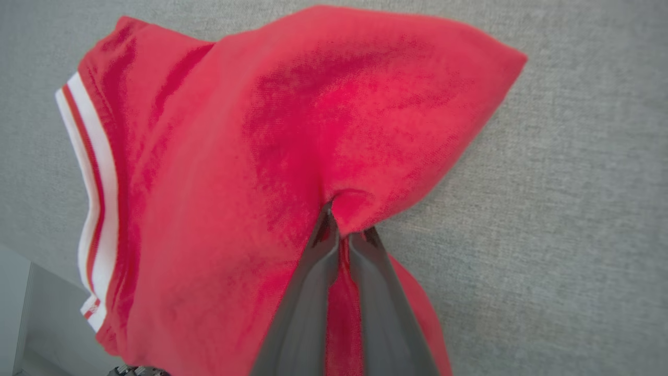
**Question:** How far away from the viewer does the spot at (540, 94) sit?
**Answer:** Approximately 0.104 metres

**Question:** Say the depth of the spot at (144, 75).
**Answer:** Approximately 0.141 metres

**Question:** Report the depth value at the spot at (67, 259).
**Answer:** Approximately 0.206 metres

